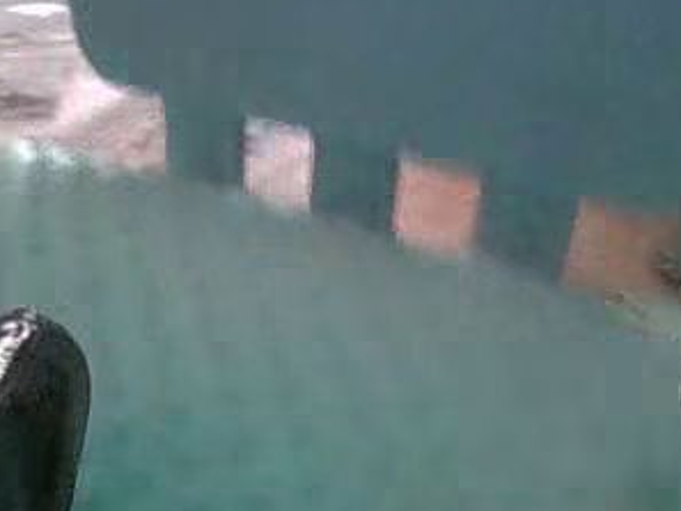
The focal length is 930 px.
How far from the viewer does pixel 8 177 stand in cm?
46.2

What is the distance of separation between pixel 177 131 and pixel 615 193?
23.1 cm

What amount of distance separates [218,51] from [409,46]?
0.103m

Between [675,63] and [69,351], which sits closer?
[69,351]

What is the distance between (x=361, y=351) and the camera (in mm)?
341

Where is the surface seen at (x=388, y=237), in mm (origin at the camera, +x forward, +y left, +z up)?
(423, -22, 8)

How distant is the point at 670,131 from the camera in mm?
393

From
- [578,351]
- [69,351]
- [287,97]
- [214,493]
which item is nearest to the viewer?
[69,351]

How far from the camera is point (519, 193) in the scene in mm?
436

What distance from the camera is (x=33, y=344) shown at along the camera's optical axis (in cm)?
9.0

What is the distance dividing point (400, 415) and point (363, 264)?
0.092 meters

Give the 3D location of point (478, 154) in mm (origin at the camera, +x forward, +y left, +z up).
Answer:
(435, -63, 46)

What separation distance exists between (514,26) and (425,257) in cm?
10.5

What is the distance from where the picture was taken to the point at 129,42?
1.614 ft

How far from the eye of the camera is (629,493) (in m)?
0.303

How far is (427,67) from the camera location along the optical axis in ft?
1.397

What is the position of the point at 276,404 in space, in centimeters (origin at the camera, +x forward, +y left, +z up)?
(31.9, 2.2, -5.2)

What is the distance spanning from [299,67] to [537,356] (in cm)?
19.1

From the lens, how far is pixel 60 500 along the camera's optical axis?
0.092m

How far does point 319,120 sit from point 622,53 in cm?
14.7

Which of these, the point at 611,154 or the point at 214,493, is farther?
the point at 611,154

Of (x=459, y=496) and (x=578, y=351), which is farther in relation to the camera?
(x=578, y=351)

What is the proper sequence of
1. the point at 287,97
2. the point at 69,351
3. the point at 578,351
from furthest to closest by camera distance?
the point at 287,97
the point at 578,351
the point at 69,351
